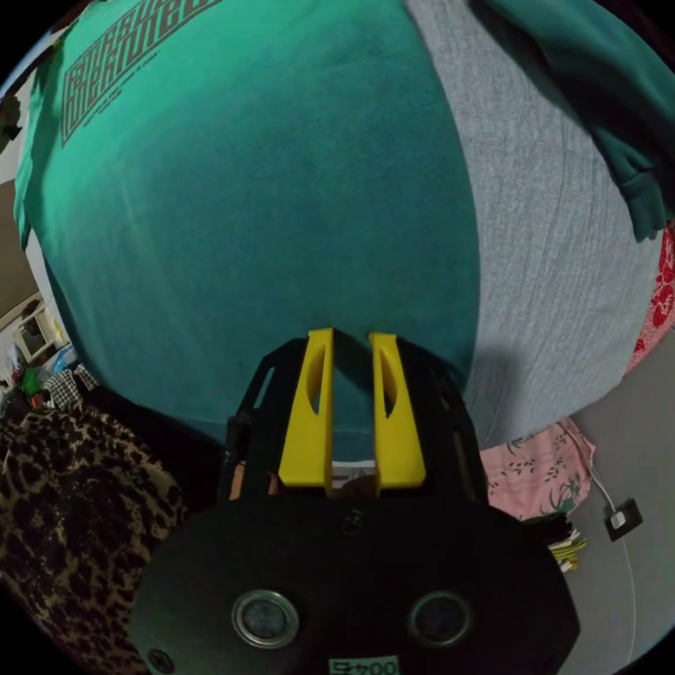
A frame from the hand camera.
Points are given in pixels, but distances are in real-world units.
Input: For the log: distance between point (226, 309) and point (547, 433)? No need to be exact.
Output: 37in.
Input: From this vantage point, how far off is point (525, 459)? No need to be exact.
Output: 22in.
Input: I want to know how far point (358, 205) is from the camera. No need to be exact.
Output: 5in.
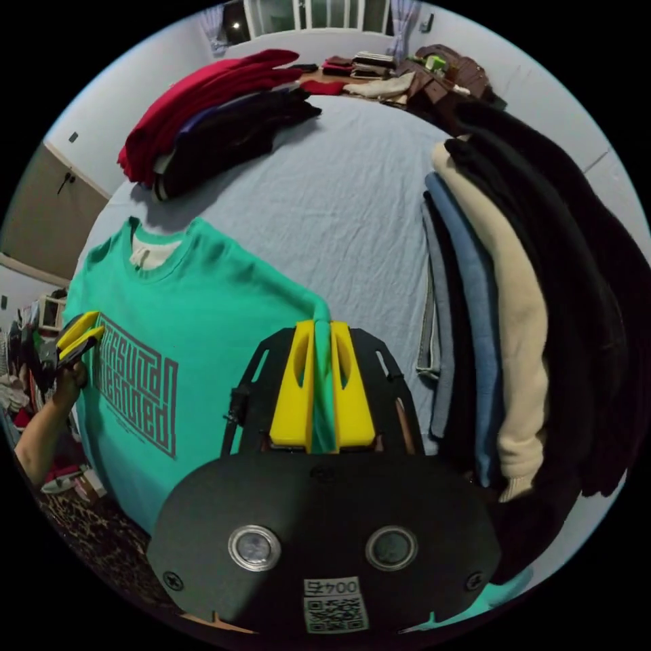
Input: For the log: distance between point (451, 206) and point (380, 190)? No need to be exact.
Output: 4in.
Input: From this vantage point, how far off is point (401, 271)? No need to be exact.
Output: 8in.
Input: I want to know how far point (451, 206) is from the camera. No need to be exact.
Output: 5in.
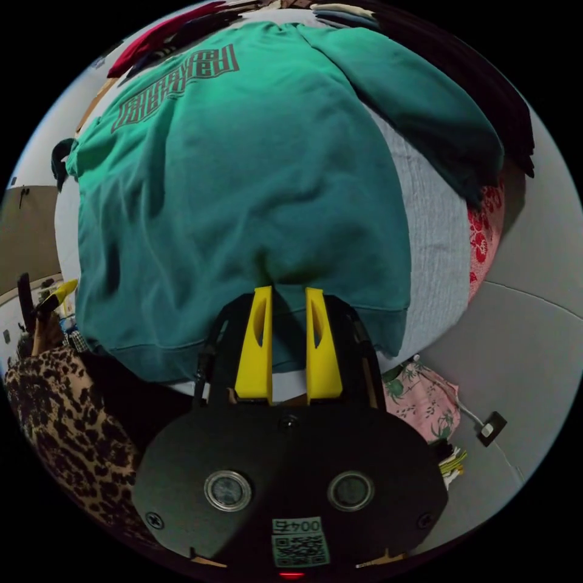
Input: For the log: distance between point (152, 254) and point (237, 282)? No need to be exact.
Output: 5in.
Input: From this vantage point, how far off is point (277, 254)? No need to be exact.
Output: 6in.
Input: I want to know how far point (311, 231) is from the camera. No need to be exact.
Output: 6in.
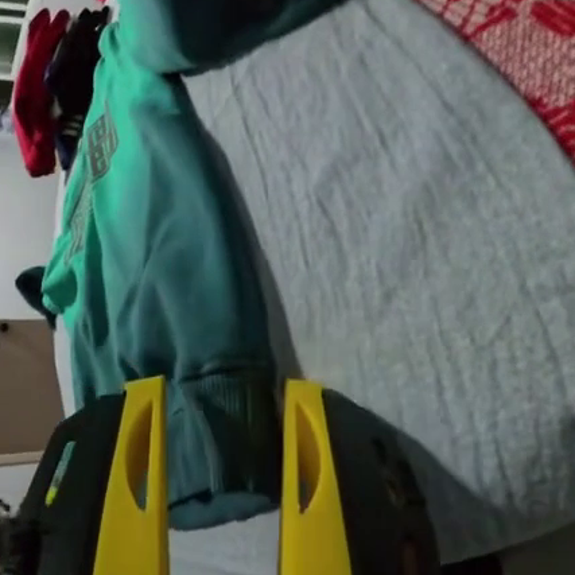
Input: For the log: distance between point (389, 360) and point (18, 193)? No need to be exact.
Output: 156in.
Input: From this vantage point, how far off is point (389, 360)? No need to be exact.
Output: 6in.
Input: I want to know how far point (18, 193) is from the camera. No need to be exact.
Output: 118in.
